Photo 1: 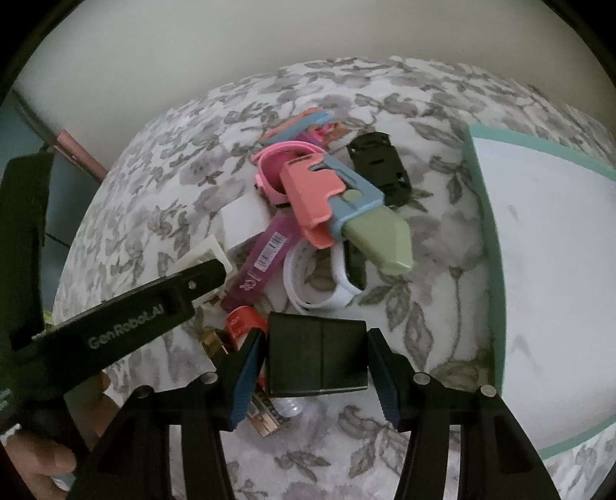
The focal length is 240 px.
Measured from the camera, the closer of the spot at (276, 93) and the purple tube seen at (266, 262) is the purple tube seen at (266, 262).
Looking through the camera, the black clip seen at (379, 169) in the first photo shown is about 14.8cm away.
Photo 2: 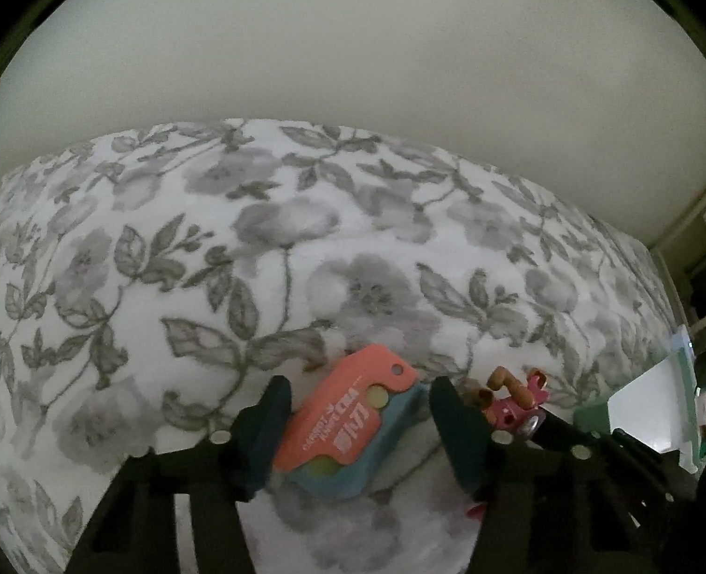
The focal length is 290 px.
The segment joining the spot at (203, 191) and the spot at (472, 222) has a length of 21.1cm.
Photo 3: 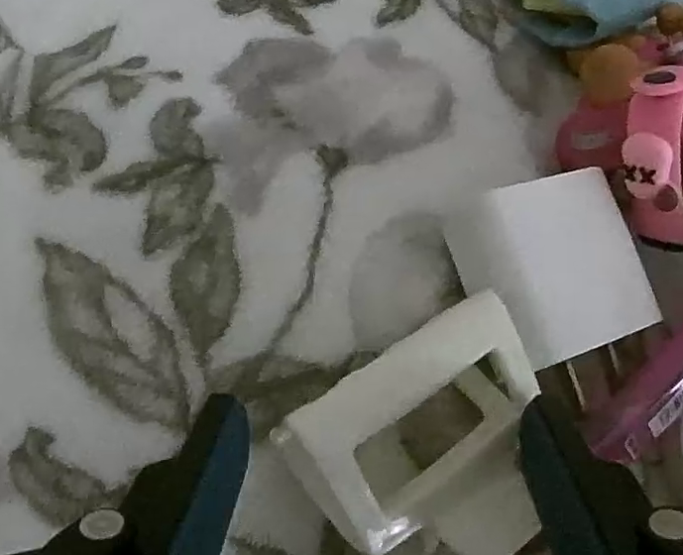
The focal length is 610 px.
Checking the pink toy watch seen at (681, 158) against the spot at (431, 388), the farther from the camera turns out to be the pink toy watch seen at (681, 158).
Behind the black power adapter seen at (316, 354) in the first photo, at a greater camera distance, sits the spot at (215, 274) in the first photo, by 4.2cm.
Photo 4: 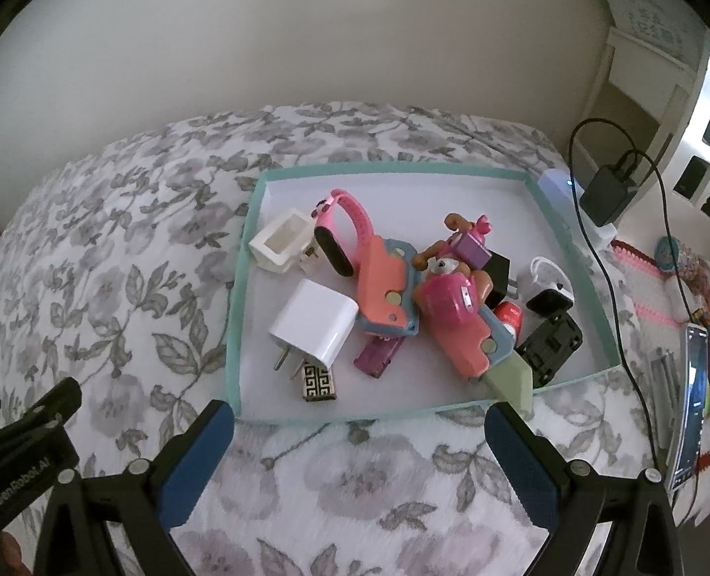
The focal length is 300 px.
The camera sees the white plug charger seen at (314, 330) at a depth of 17.4cm.
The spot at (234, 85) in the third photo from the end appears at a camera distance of 23.5cm.
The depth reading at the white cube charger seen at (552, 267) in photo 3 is 13.3cm.
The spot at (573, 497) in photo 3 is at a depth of 8.5cm.
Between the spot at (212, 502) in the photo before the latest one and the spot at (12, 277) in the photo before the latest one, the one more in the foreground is the spot at (212, 502) in the photo before the latest one.
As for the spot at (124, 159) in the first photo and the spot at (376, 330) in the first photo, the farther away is the spot at (124, 159) in the first photo.
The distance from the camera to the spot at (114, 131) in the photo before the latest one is 16.1cm.
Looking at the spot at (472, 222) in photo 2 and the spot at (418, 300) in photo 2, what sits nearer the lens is the spot at (418, 300) in photo 2.
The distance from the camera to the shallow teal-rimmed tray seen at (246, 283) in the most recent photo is 22.4cm.
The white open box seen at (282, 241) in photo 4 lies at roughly 23.2cm from the camera.
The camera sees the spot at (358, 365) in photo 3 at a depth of 14.8cm.
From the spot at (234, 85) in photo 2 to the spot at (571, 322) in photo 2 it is 39.3cm.
